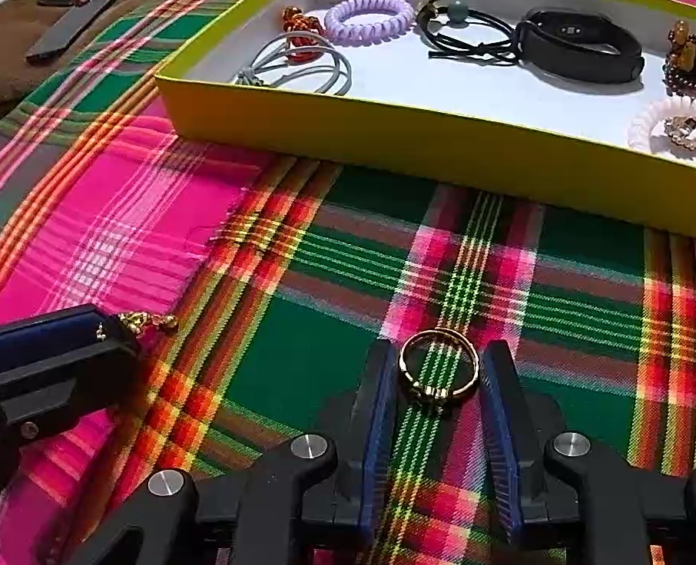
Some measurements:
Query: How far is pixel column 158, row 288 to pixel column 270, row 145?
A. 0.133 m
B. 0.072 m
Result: B.
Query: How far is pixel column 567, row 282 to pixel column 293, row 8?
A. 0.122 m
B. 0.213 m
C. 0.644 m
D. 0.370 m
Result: B.
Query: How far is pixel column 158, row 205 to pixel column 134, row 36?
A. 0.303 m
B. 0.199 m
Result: B.
